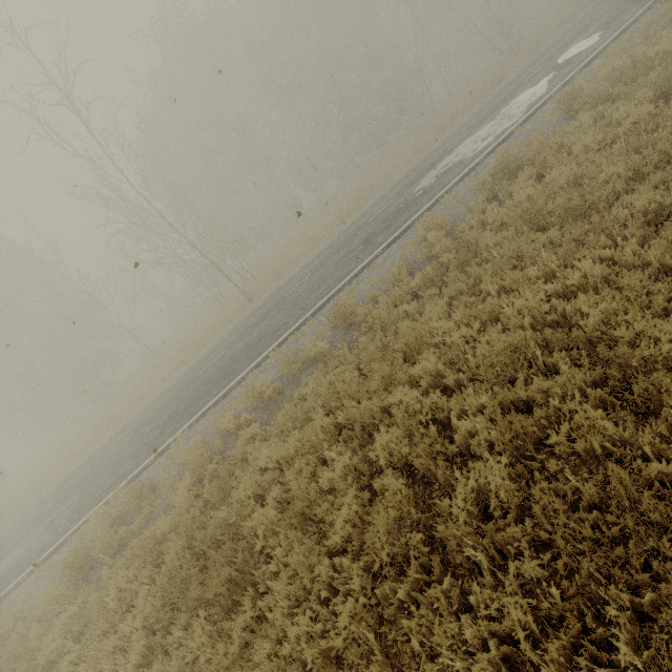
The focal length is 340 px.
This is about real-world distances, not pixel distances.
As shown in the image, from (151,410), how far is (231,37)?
27.8 metres

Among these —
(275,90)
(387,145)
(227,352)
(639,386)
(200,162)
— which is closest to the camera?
(639,386)

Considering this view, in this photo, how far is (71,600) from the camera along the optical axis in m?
7.50

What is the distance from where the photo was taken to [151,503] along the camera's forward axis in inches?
328

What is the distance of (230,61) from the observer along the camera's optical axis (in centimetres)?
2588

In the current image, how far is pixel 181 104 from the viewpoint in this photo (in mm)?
28141

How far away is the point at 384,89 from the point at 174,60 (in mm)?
16915

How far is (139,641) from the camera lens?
16.4 ft

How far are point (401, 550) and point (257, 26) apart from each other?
114 feet

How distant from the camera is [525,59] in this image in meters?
21.7

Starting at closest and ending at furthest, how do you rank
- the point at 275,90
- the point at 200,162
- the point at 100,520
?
the point at 100,520, the point at 275,90, the point at 200,162

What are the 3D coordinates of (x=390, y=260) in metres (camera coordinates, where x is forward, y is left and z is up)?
(10.54, -1.70, 2.35)

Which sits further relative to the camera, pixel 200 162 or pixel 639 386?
pixel 200 162

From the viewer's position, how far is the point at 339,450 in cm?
537

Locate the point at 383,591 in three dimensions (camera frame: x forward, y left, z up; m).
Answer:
(3.51, -0.50, -2.67)

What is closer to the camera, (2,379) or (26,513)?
(26,513)

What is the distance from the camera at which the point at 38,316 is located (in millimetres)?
26797

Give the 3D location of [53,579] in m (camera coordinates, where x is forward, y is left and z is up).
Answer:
(9.04, 7.61, -6.54)

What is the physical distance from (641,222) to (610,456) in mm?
3744

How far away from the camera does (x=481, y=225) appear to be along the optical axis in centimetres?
836

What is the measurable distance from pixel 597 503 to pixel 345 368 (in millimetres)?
4699

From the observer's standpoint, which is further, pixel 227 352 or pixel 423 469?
pixel 227 352
